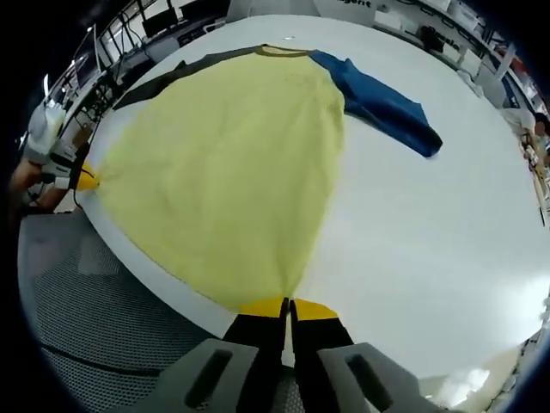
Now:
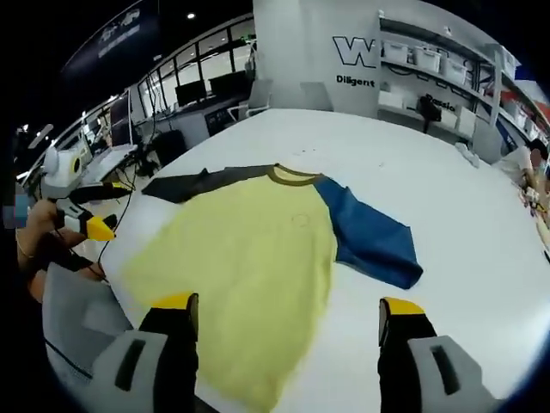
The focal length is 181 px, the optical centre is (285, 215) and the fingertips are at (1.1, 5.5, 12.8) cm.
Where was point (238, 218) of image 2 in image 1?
[222, 86]
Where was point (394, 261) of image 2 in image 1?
[412, 122]
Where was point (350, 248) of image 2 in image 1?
[360, 101]
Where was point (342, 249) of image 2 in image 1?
[350, 102]
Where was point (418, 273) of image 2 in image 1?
[437, 144]
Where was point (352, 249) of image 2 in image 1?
[363, 102]
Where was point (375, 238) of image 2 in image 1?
[388, 98]
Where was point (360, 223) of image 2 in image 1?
[367, 84]
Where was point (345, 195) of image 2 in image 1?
[346, 65]
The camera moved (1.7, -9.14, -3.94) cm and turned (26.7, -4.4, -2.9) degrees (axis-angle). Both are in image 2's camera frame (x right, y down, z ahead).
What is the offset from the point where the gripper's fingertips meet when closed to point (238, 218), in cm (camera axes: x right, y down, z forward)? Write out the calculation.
Match in image 1: (222, 86)
Lens distortion: too large to triangulate
Depth: about 33.0 cm
Right of the camera = (x - centre x) * depth / focal length = (238 - 285) * 33.0 / 181 = -8.6 cm
Down from the camera = (y - centre y) * depth / focal length = (218 - 215) * 33.0 / 181 = 0.5 cm
Offset = (right, down, depth) - fingertips = (-8.6, 0.5, 33.0) - (1.1, 5.5, 12.8) = (-9.7, -5.0, 20.2) cm
Between the fingers? no
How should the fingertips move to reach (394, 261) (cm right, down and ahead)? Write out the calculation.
Match in image 1: (412, 122)
Lens distortion: too large to triangulate
Depth: about 22.5 cm
Right of the camera: about 15.9 cm
Down from the camera: about 6.7 cm
Offset = (right, down, depth) - fingertips = (15.9, 6.7, 22.5) - (1.1, 5.5, 12.8) = (14.8, 1.2, 9.7) cm
Between the fingers? no
